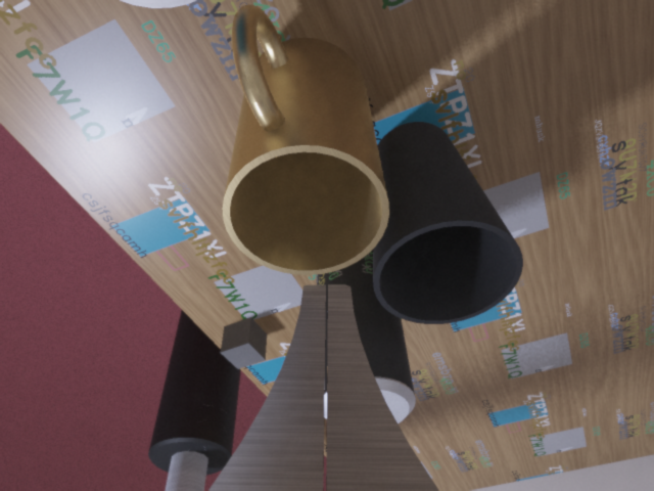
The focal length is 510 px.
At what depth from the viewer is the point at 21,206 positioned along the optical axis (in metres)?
1.180

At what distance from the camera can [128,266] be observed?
132.3 cm

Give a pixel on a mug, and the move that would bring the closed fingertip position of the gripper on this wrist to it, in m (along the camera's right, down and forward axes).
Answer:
(301, 189), offset (-0.014, -0.045, 0.127)

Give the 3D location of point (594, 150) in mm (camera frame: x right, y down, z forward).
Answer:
(172, -61, 327)

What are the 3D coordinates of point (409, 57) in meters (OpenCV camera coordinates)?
(0.046, -0.104, 0.282)

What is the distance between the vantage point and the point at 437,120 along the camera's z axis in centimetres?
30.8

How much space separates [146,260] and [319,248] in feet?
0.608

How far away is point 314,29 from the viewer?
27.0 cm

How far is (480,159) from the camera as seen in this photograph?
329 millimetres

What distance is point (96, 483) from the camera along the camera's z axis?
2196mm

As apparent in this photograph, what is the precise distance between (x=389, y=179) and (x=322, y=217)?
4.2cm

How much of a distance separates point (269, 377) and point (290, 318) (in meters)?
0.092

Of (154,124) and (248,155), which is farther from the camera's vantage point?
(154,124)

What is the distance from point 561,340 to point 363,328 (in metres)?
0.266

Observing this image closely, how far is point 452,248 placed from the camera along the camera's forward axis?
29.7cm

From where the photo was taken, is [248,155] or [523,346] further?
[523,346]

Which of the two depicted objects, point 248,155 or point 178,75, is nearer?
point 248,155

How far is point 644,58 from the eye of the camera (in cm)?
28.7

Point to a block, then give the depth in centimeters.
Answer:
[243,343], 41.1 centimeters

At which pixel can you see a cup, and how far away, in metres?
(445,256), 0.296 metres
